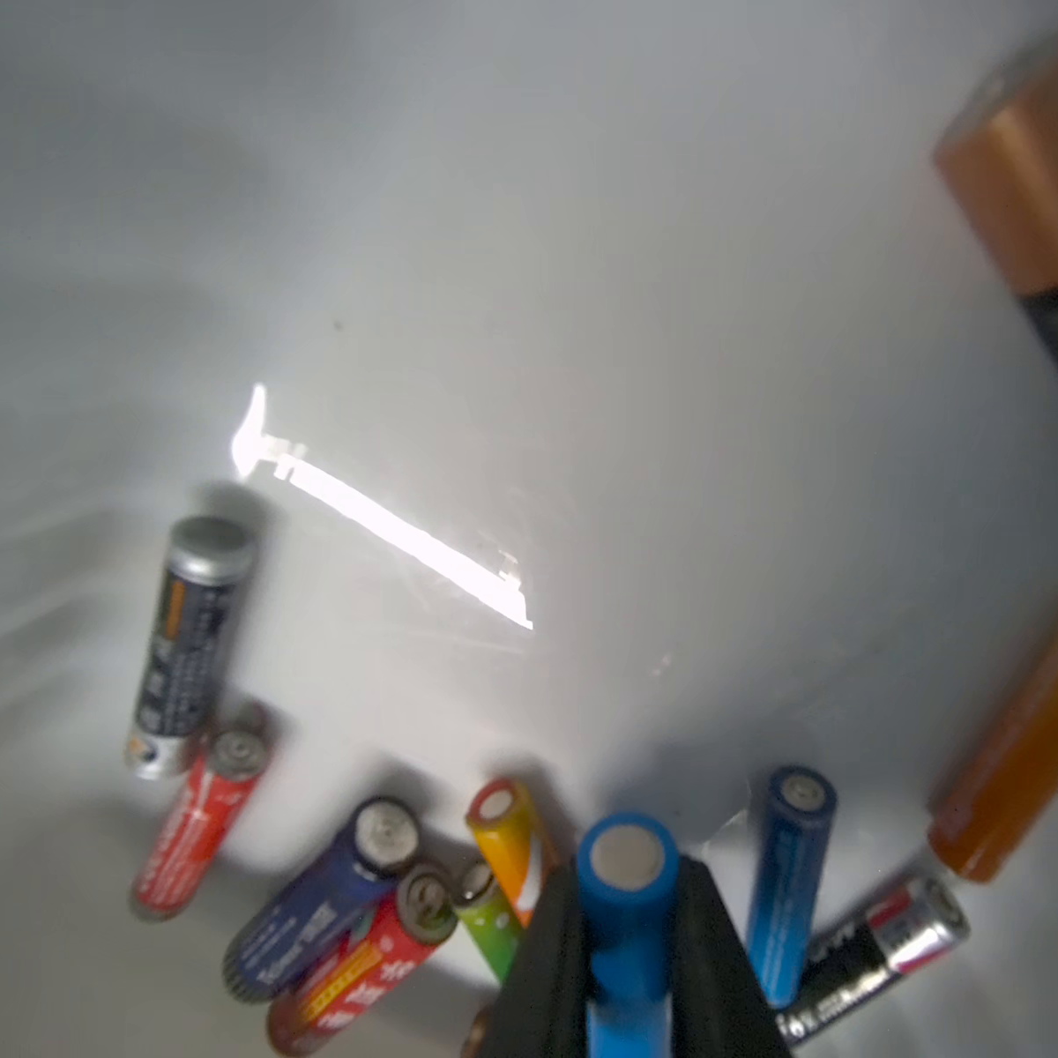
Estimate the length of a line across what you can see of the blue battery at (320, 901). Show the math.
Physical span ≈ 1.3 cm
Edges: (295, 878), (350, 930)
Span in the image = √((350 − 295)² + (930 − 878)²) = 76 px
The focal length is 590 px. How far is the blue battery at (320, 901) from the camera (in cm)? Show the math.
Depth = focal length × physical span ÷ span in the image = 590 × 1.3 ÷ 76 = 10.1 cm
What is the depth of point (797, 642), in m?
0.086
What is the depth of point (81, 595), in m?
0.089
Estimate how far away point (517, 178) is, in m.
0.064
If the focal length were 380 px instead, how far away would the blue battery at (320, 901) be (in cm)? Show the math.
Depth = focal length × physical span ÷ span in the image = 380 × 1.3 ÷ 76 = 6.5 cm
